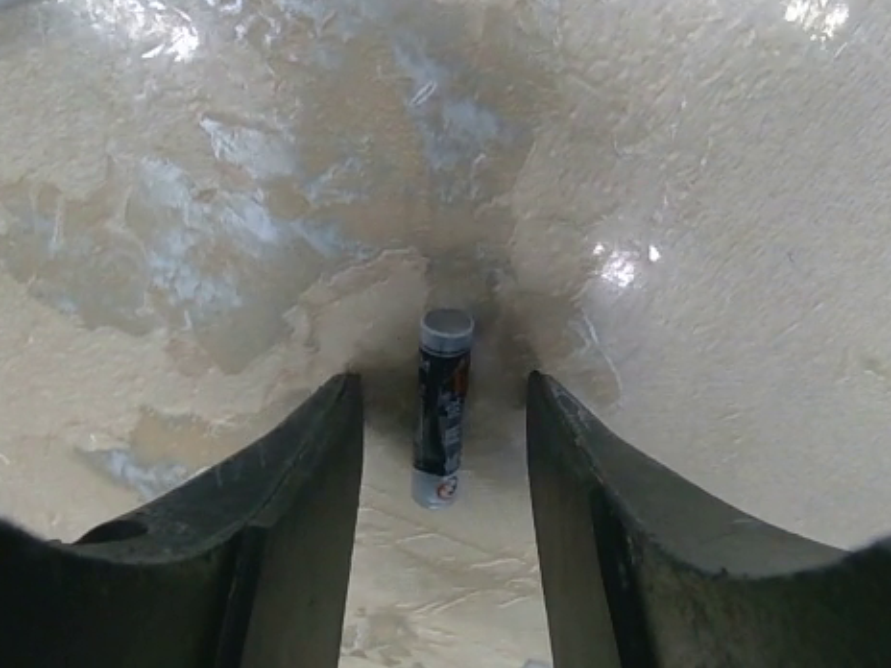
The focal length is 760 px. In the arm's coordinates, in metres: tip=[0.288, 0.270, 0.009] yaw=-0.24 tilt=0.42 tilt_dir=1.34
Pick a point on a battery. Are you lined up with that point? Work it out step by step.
Battery: at (444, 327)
Where the gripper would land: (442, 390)
Gap right in the picture: about 0.000 m
Gap up in the picture: about 0.016 m
Picture right, in the arm's axes = (cos(yaw), sin(yaw)) = (cos(-0.24), sin(-0.24)) = (0.971, -0.238)
Picture up, in the arm's axes = (-sin(yaw), cos(yaw)) = (0.238, 0.971)
Move = gap right * picture right + gap up * picture up = 0.000 * (0.971, -0.238) + 0.016 * (0.238, 0.971) = (0.004, 0.016) m
Goal = tip + move = (0.288, 0.270) + (0.004, 0.016) = (0.292, 0.286) m
Length of the move = sqrt(0.004^2 + 0.016^2) = 0.016 m
Lined up (within 0.02 m)? 0.016 < 0.02, so yes
